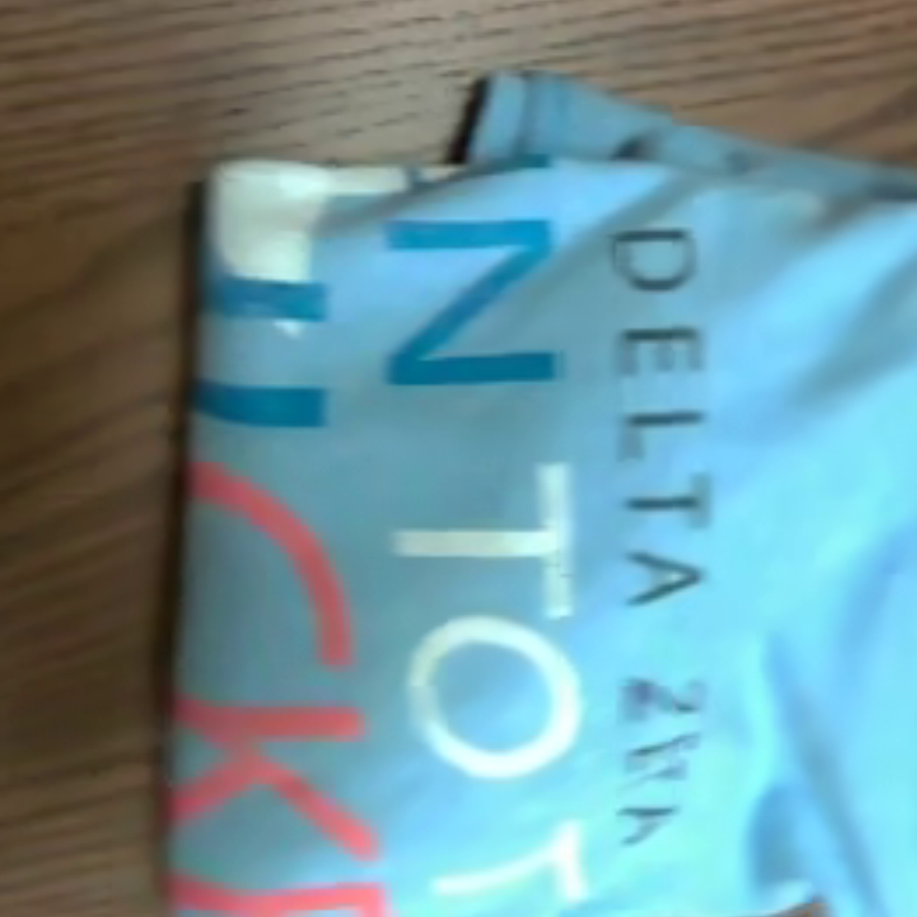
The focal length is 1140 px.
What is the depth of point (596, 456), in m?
0.237
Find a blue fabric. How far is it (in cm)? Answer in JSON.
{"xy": [670, 390], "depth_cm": 23.8}
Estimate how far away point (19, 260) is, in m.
0.244
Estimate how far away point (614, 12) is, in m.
0.255
